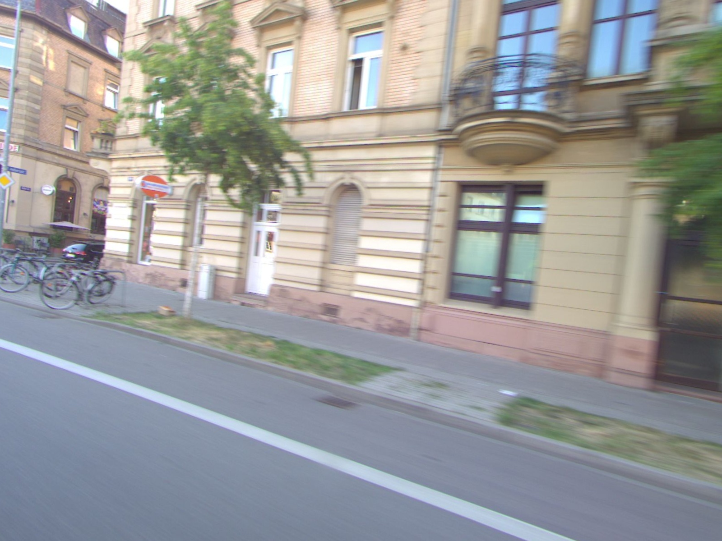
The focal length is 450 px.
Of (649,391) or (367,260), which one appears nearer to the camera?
(649,391)

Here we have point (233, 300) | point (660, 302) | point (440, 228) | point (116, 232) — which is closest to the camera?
point (660, 302)

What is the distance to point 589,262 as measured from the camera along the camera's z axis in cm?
822

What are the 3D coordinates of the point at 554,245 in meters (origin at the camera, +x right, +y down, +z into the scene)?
(3.75, -0.47, 8.56)

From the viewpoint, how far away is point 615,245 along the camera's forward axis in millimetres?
7997

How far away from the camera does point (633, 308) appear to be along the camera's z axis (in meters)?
7.63

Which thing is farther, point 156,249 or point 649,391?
point 156,249

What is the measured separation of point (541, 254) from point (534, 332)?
1.47 meters

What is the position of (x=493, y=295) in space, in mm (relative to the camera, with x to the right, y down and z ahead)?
(2830, 521, 9468)

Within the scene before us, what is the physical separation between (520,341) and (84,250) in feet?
68.8

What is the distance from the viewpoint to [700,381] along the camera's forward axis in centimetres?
759

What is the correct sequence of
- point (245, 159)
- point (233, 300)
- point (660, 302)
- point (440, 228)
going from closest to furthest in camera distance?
point (660, 302), point (440, 228), point (245, 159), point (233, 300)

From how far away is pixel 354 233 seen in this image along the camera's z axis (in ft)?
38.6

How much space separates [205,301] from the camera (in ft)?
43.5

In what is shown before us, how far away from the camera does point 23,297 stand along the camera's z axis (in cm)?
1083

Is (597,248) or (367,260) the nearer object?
(597,248)

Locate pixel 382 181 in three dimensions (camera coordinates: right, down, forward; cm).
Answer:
(53, -209, 1095)

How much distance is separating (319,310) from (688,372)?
7902 mm

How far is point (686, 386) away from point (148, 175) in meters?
15.1

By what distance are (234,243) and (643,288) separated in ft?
34.8

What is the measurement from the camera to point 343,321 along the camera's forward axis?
36.6 feet

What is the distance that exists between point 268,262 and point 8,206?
21882 millimetres

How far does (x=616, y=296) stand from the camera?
26.1 ft
